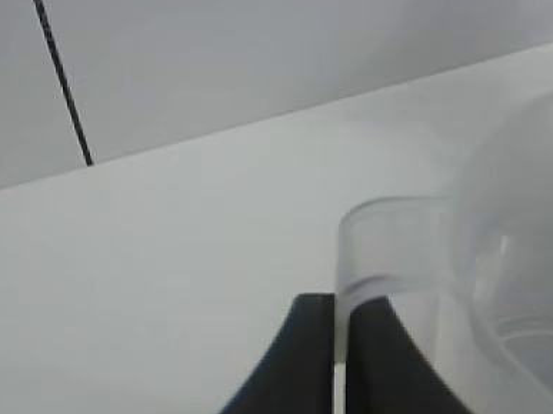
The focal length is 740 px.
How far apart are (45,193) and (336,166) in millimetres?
168

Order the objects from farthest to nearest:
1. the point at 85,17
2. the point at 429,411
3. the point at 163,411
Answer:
the point at 85,17, the point at 163,411, the point at 429,411

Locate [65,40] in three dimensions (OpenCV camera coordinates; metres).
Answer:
(-0.110, -0.088, 0.393)

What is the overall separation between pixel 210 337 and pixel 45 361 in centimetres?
7.3

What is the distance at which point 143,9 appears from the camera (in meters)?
0.396

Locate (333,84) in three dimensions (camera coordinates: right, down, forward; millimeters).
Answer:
(38, -81, 477)

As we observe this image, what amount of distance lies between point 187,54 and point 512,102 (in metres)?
0.210

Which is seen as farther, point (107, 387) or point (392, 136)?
point (392, 136)

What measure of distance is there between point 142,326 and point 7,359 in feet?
0.193

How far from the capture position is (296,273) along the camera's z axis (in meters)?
0.371

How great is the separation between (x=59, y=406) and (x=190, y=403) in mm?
55

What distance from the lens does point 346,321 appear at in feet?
0.347

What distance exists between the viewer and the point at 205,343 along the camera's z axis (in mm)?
343

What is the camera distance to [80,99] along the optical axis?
420 mm

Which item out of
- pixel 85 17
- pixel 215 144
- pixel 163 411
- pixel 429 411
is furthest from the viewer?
pixel 215 144

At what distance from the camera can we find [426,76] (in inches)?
19.67

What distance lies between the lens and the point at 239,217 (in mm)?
406

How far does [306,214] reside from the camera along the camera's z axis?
40.3 cm

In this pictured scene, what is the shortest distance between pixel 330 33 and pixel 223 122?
87 millimetres

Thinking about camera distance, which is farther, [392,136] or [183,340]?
[392,136]

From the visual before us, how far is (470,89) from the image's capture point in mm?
483

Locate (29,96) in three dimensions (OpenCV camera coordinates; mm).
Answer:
(-132, -60, 408)
